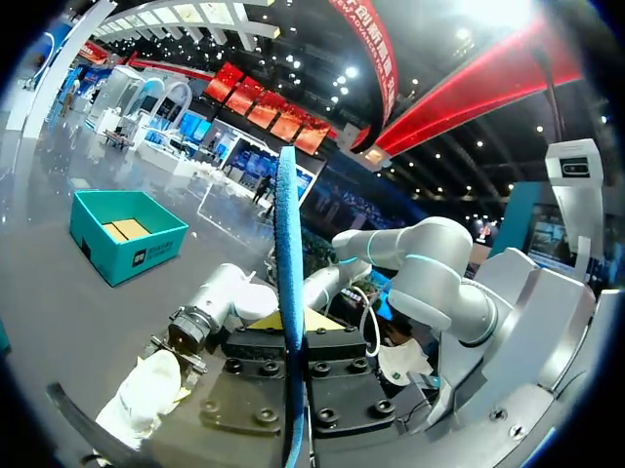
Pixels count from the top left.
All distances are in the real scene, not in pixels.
Query: How far apart, point to point, are the point at (265, 107) and the point at (212, 144)?
Result: 8 ft
Query: What distance is the point at (212, 144) from the camera at?
Result: 21 ft
Query: Along the viewing direction, how far away is the point at (435, 115)?
Result: 12 ft
Query: Compare the depth of the point at (322, 149) and the point at (312, 81). Which is farther?
Result: The point at (322, 149)
Query: Using depth, how far is the point at (154, 217) from the point at (321, 139)?
Result: 24 ft
Query: Is the separation between the point at (321, 139) and the camera under 50 ft?
Result: Yes
Query: Which is nearer in depth, the point at (265, 107) or the point at (154, 217)?
Result: The point at (154, 217)
Query: Checking: how far is the point at (312, 81) from the point at (322, 149)?
Result: 8 ft
